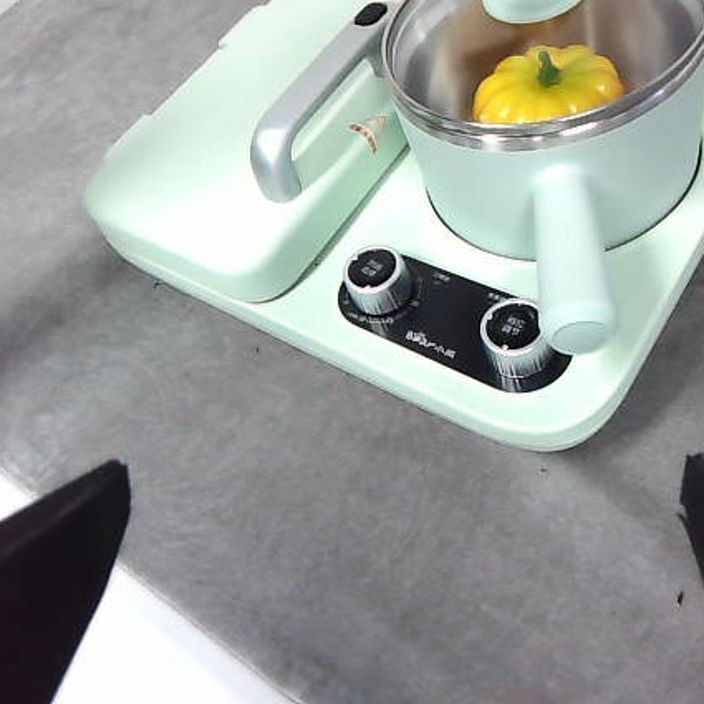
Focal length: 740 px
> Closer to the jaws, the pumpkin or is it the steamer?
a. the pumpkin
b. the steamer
b. the steamer
